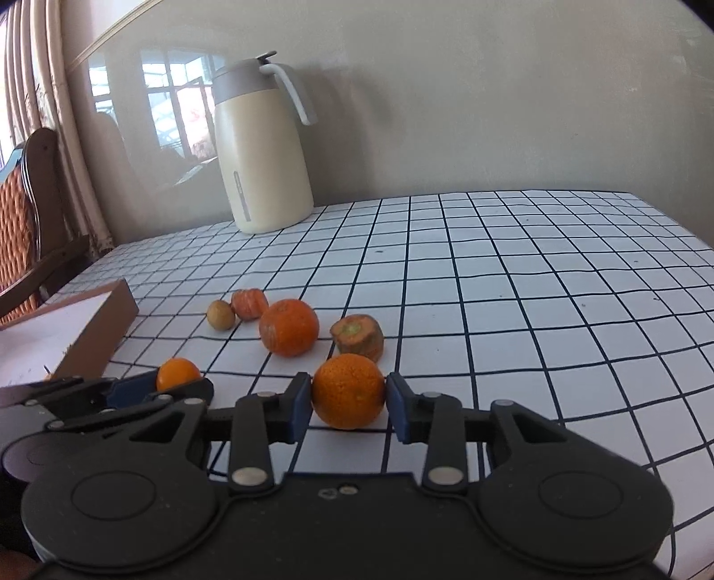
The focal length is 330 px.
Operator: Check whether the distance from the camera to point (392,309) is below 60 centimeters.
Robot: Yep.
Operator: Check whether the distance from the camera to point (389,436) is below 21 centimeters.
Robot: Yep.
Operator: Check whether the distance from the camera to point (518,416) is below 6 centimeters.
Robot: Nope.
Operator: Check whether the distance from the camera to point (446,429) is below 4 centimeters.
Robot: Nope.
